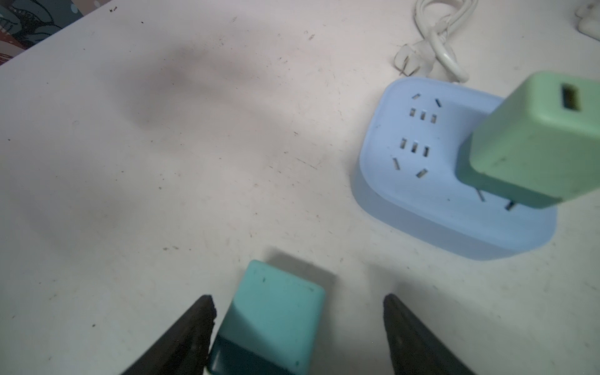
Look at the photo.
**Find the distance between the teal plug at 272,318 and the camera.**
approx. 3.3 inches

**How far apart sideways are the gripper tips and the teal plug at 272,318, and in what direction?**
left 0.4 inches

